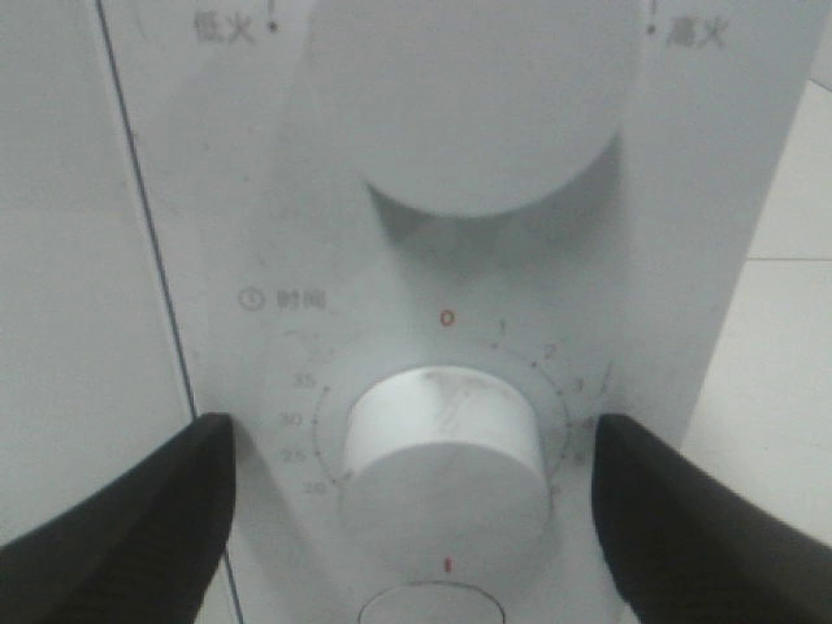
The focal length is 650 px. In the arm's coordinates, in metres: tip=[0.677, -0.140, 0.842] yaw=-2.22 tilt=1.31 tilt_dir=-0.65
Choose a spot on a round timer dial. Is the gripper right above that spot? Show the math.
Round timer dial: pixel (442, 449)
Spot straight below the gripper: (417, 455)
Error right in the image ≈ 0.003 m
Error up in the image ≈ -0.010 m
Image right, in the arm's axes = (cos(yaw), sin(yaw)) = (cos(-2.22), sin(-2.22)) = (-0.605, -0.797)
Image up, in the arm's axes = (-sin(yaw), cos(yaw)) = (0.797, -0.605)
Move = error right × image right + error up × image up = 0.003 × (-0.605, -0.797) + (-0.010) × (0.797, -0.605) = (-0.010, 0.004) m
New position = tip + move = (0.677, -0.140) + (-0.010, 0.004) = (0.667, -0.136) m
Length of the move = √((-0.010)² + 0.004²) = 0.011 m
Lined up (within 0.02 m)? 0.011 < 0.02, so yes
